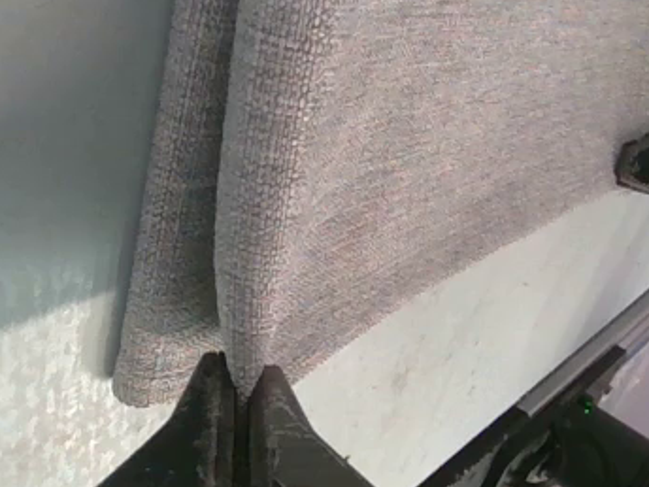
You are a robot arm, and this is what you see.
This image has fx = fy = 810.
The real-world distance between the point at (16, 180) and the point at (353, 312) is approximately 0.10 metres.
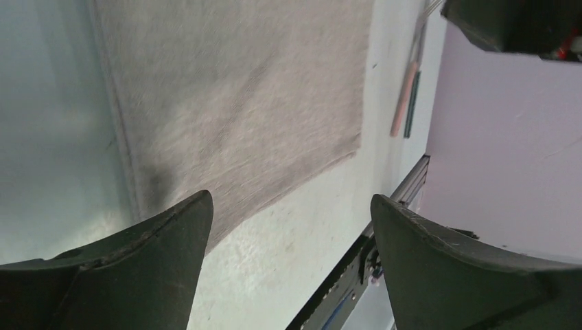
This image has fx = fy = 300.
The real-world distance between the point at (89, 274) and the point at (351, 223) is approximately 0.38 metres.
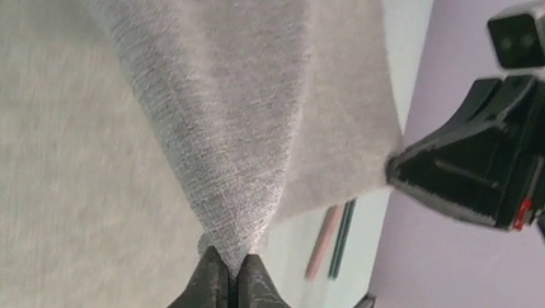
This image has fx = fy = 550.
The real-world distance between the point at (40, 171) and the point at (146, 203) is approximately 0.08 metres.
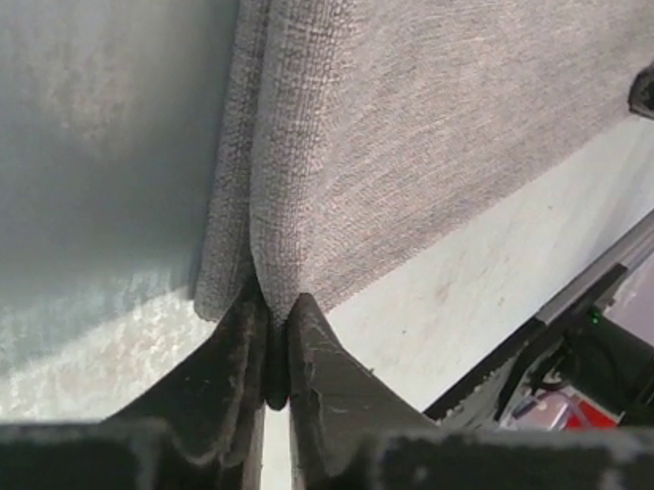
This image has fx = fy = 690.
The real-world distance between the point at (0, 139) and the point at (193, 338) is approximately 0.08 metres.
